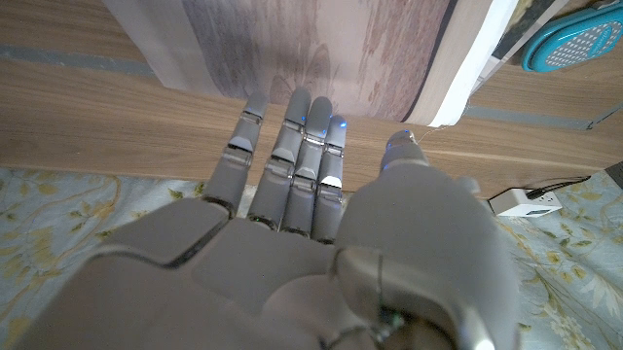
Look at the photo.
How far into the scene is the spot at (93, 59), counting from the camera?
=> 10 inches, roughly.
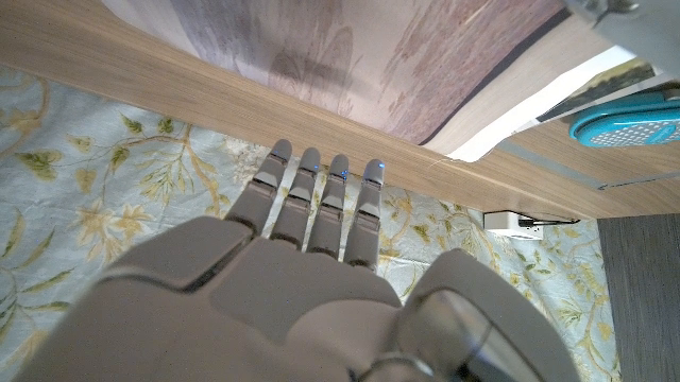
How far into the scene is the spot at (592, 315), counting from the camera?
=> 26 inches, roughly.
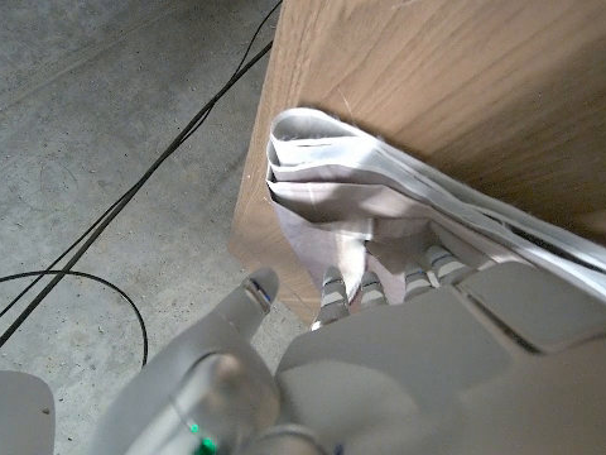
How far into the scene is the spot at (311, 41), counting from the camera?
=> 6 inches, roughly.
